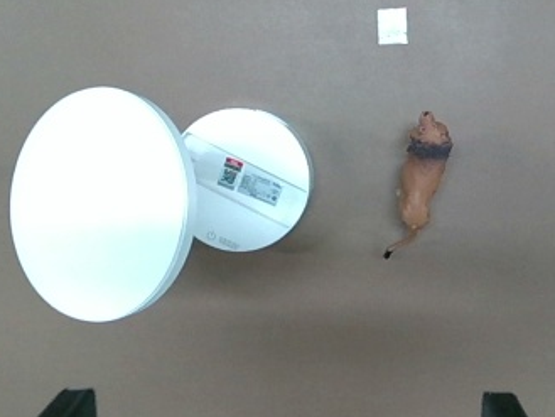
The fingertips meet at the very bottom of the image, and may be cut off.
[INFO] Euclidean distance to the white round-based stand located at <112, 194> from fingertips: 18.6 cm
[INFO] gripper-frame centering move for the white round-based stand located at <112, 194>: 9.7 cm to the left; 3.1 cm up
